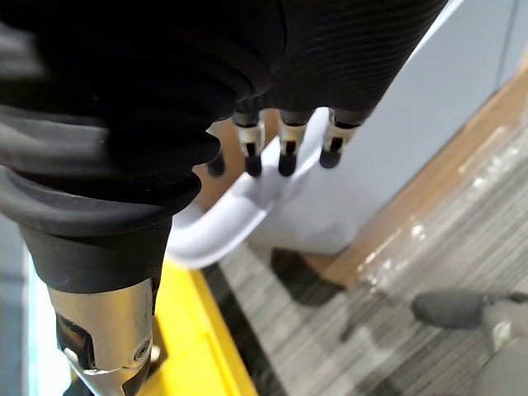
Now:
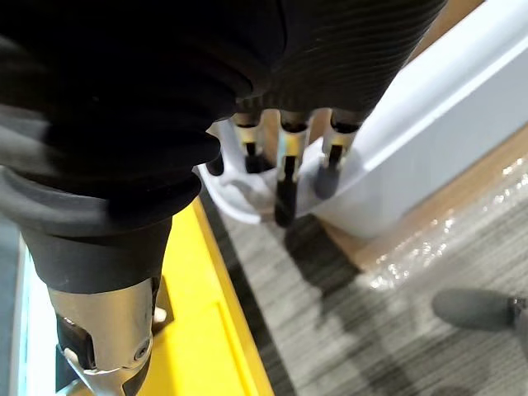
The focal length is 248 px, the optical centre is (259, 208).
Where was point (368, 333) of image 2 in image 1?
[358, 345]
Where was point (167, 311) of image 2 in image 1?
[161, 349]
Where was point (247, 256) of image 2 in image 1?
[238, 285]
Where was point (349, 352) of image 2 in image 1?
[342, 367]
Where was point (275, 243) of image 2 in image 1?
[263, 268]
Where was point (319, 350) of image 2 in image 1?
[315, 368]
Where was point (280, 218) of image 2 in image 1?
moved
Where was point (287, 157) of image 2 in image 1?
moved
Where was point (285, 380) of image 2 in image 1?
out of view
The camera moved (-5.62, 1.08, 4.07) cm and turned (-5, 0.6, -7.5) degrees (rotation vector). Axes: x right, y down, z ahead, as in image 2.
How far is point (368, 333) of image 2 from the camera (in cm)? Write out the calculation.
Match in image 1: (358, 345)
Lens distortion: small
Without the rotation = (358, 345) rotated by (5, -0.6, 7.5) degrees = (334, 328)
Shift in x = 334 - 368 = -34 px
Pixels from centre = 334 - 259 = 75 px
Depth = (focal length * move right - pixels from centre * move ahead) / shift = (248 * (-5.62) - 75 * 4.07) / (-34) = (-1393.76 - 305.25) / (-34) = -1699.01 / (-34) = 50.0 cm
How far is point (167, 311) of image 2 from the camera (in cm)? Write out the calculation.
Match in image 1: (161, 349)
Lens distortion: small
Without the rotation = (161, 349) rotated by (5, -0.6, 7.5) degrees = (147, 309)
Shift in x = 147 - 167 = -20 px
Pixels from centre = 147 - 259 = -112 px
Depth = (focal length * move right - pixels from centre * move ahead) / shift = (248 * (-5.62) - (-112) * 4.07) / (-20) = (-1393.76 - (-455.84)) / (-20) = -937.92 / (-20) = 46.9 cm
